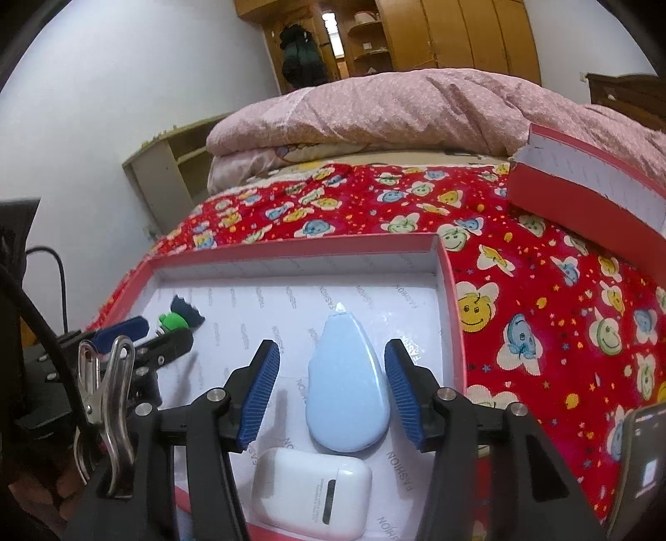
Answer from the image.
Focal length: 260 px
depth reading for the pale blue teardrop-shaped correction-tape dispenser @ x=346, y=387 (centimetres) ... 11.5
distance from camera to the white earbud case @ x=312, y=495 (centimetres) ... 7.7
point x=221, y=200 or point x=386, y=479 nearer camera ... point x=386, y=479
depth of point x=170, y=336 (centimetres) ... 13.8
point x=453, y=94 or point x=315, y=81 nearer camera ... point x=453, y=94
